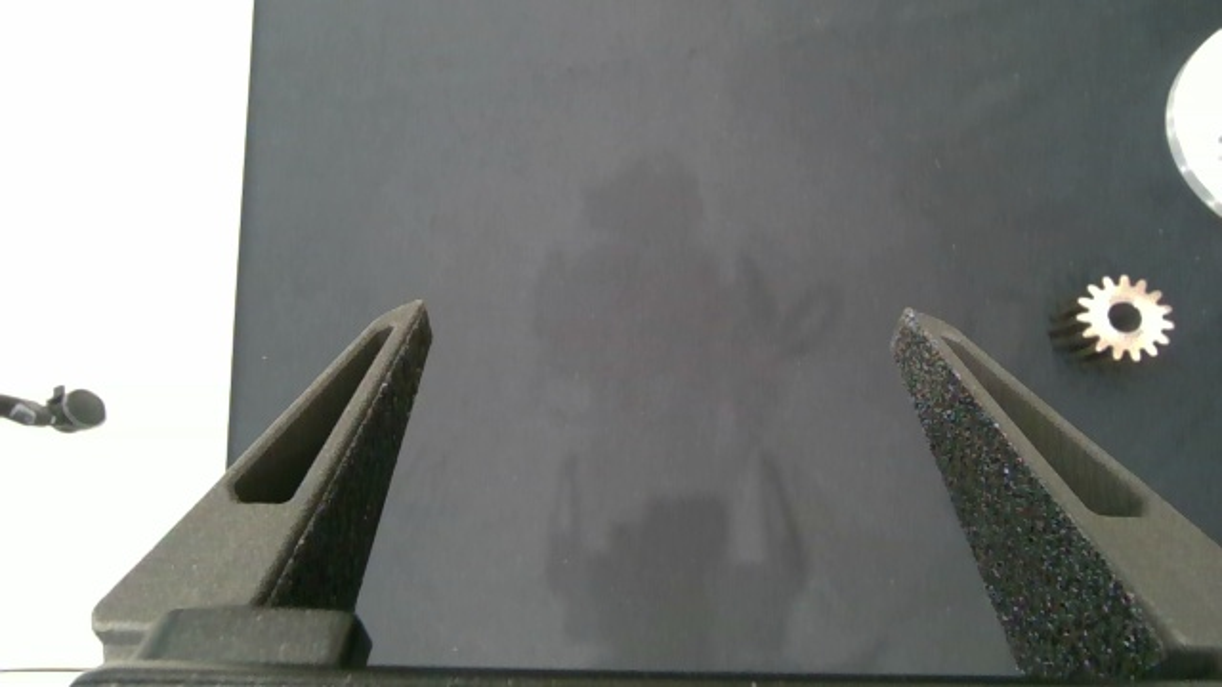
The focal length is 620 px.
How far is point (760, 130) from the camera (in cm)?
35.9
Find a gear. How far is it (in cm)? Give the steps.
Pixel: (1121, 315)
Opposite edges: (1077, 318), (1165, 318)
Apparent size = 1165 - 1077 = 88 px
Physical size ≈ 4.0 cm
Depth = focal length × physical size / apparent size = 620 × 4.0 / 88 = 28.2 cm
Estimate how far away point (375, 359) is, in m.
0.102
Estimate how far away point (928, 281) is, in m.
0.332
